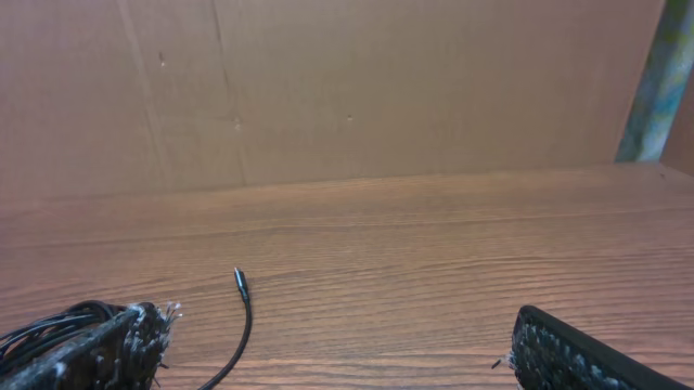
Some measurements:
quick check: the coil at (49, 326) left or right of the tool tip Left
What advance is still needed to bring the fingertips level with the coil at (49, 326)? ~17.4 centimeters
